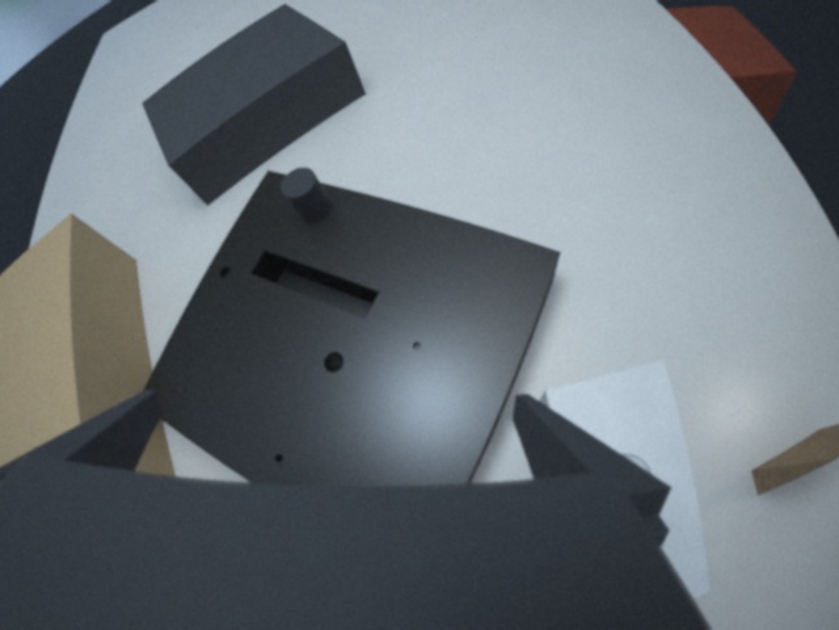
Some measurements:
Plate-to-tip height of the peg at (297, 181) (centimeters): 3 centimeters
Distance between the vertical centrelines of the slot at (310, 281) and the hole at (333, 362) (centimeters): 5 centimeters
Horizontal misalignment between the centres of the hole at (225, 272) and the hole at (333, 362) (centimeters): 9 centimeters
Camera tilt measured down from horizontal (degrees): 67 deg
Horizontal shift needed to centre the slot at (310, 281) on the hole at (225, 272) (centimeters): 6 centimeters
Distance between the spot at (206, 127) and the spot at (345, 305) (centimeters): 16 centimeters
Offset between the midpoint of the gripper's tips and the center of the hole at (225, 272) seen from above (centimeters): 14 centimeters
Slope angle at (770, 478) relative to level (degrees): 90 deg
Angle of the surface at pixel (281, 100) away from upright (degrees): 0 deg
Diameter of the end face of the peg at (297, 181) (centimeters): 2 centimeters
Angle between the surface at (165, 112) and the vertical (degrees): 90 deg
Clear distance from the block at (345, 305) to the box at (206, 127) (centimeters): 4 centimeters
